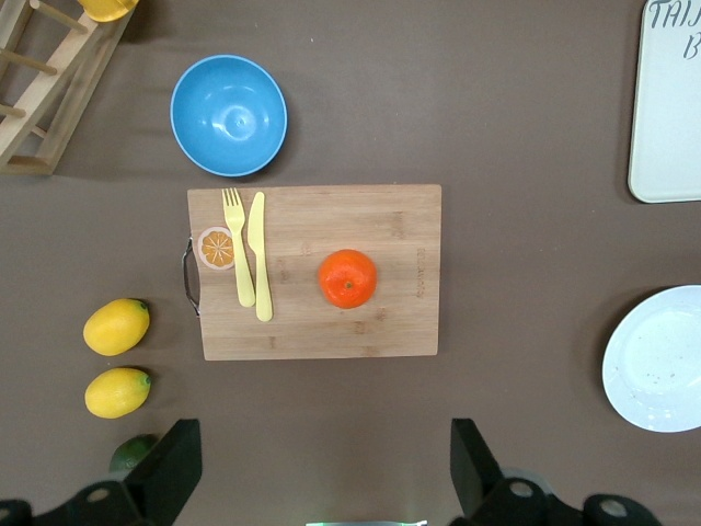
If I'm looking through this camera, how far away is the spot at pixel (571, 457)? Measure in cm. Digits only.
65.5
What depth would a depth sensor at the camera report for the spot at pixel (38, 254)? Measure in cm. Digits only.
56.9
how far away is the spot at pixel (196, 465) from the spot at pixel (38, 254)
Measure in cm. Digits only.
57.0
